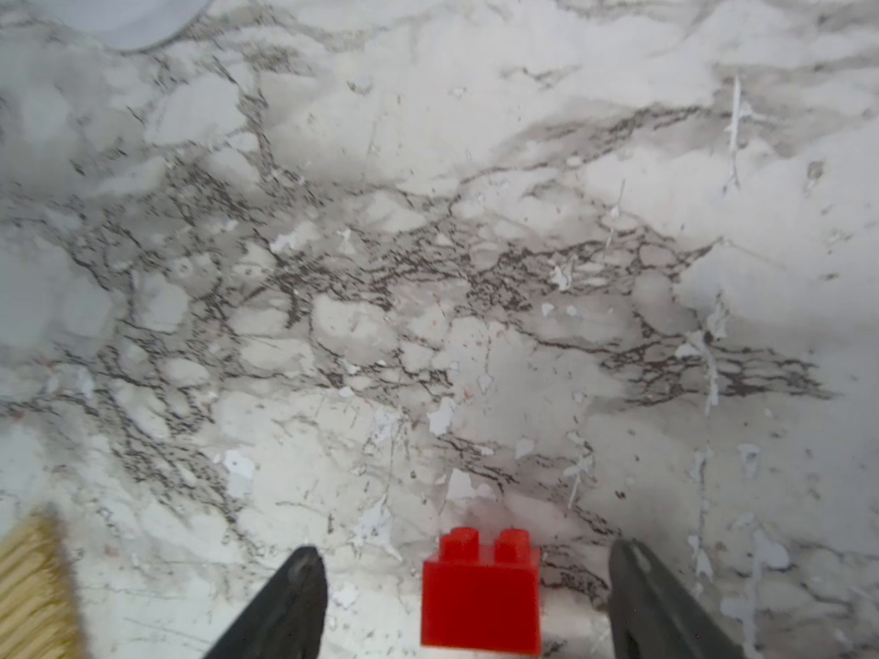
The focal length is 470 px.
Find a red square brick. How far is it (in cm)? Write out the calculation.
Position in the image: (483, 595)
Endpoints: (421, 590), (538, 592)
Size in the image = sqrt((538 - 421)^2 + (592 - 590)^2) = 117 px
Real size ≈ 3.1 cm
Distance = focal length * real size / size in the image = 470 * 3.1 / 117 = 12.5 cm
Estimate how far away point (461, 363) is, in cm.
17.4
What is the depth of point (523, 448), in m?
0.162
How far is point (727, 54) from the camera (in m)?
0.190
